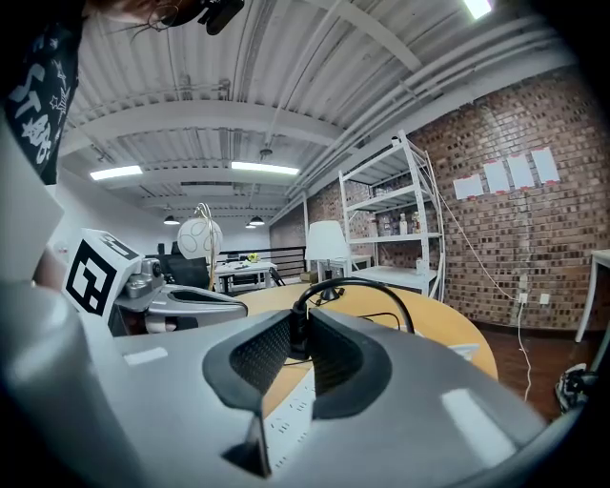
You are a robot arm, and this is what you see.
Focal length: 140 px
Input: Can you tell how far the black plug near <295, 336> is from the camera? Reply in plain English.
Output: The black plug near <295, 336> sits about 0.10 metres away.
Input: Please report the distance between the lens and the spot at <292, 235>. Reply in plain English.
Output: About 4.53 metres from the camera.
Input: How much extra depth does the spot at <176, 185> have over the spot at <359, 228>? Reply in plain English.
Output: I'd say 0.67 metres.
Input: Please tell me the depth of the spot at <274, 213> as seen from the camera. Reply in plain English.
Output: I'd estimate 5.13 metres.
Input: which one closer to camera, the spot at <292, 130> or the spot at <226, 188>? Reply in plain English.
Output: That's the spot at <292, 130>.
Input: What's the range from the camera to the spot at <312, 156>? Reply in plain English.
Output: 2.71 metres from the camera.
